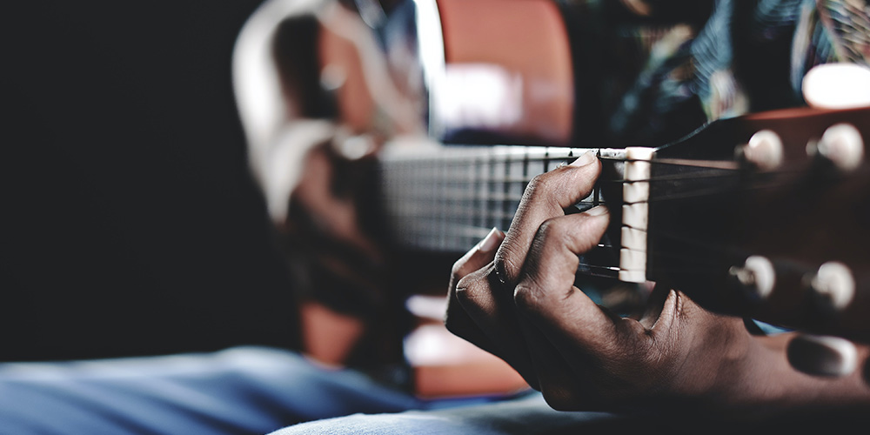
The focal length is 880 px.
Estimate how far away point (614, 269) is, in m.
0.26
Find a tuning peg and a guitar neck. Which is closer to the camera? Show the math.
Tuning peg: pixel (822, 355), depth ≈ 23.8 cm
Guitar neck: pixel (478, 192), depth ≈ 36.0 cm
Depths: 23.8 < 36.0
Closer: tuning peg
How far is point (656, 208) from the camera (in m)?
0.25
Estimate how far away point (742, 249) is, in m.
0.24
